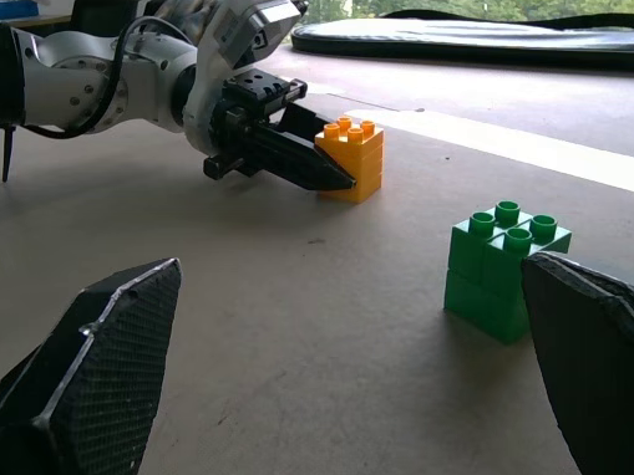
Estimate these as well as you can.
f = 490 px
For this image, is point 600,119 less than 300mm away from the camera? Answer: No
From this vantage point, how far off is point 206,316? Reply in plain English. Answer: That's 213mm.
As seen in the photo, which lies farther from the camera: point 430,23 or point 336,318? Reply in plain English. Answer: Point 430,23 is farther.
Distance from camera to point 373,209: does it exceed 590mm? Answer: No
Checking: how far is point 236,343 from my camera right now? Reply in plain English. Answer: About 199mm.
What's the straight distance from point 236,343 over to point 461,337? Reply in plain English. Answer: Approximately 89mm.
